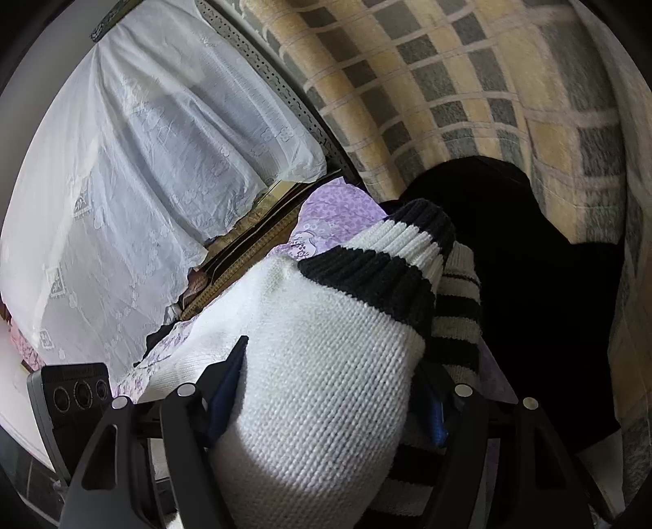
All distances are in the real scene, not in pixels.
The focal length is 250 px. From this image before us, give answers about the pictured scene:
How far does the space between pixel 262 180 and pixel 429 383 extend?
681 millimetres

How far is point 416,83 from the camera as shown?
208 millimetres

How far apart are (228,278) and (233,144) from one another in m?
0.400

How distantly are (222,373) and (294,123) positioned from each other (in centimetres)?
66.6

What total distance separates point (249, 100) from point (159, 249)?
511 millimetres

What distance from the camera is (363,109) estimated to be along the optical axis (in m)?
0.211

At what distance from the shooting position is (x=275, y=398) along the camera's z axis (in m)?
0.076

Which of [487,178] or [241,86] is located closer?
[487,178]

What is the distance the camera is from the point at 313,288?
10.3cm

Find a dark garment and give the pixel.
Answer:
[542,285]

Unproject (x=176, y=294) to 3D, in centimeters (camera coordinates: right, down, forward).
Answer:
(-51.6, 6.1, 74.5)

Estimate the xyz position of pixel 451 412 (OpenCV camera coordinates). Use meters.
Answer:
(0.041, 0.045, 0.068)

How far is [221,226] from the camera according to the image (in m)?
0.654

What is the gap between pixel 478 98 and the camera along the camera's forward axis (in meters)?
0.172

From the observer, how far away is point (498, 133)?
0.184 m

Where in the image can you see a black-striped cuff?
[379, 265]

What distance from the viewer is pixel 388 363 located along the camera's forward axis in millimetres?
80

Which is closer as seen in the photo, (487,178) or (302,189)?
(487,178)
